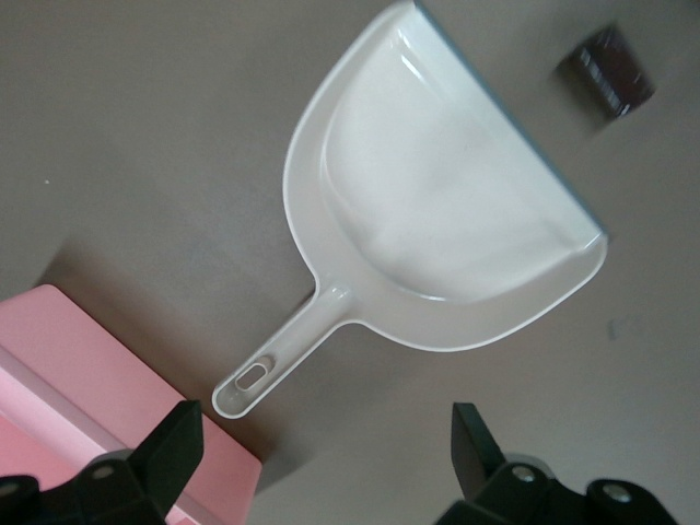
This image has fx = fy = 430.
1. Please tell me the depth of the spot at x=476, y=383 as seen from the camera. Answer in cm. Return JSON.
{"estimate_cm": 39.0}
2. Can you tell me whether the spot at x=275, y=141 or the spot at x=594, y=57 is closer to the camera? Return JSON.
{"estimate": "spot at x=594, y=57"}
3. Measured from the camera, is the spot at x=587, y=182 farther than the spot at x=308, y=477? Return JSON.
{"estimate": false}
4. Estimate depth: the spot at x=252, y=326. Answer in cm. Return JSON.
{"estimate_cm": 40.3}
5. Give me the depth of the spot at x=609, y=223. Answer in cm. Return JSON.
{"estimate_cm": 31.6}
